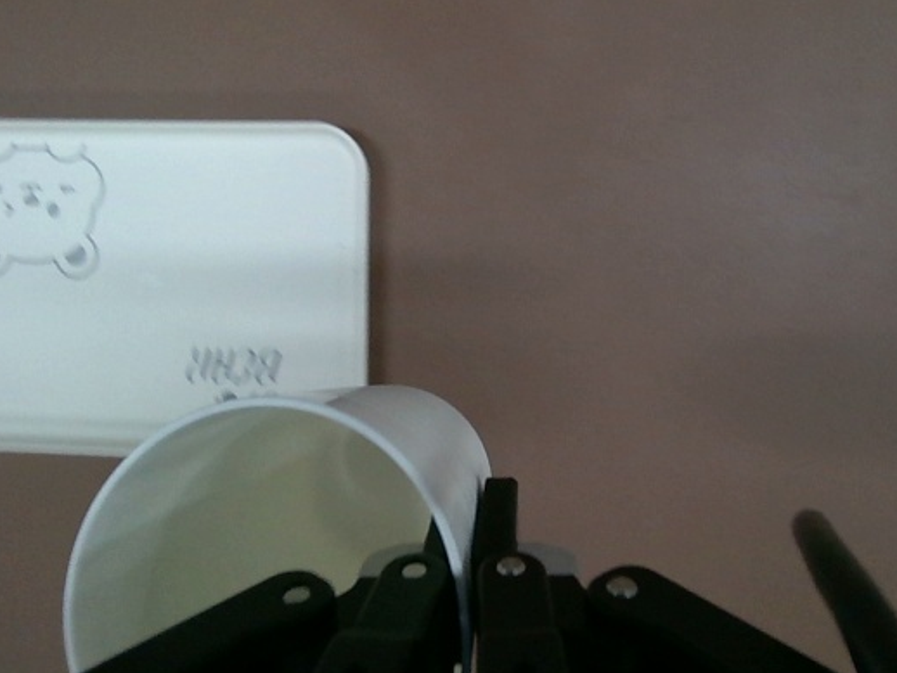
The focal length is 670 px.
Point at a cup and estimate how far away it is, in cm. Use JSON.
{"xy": [250, 490], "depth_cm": 18.9}
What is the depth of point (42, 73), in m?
0.447
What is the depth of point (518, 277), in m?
0.431
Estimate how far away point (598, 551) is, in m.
0.436
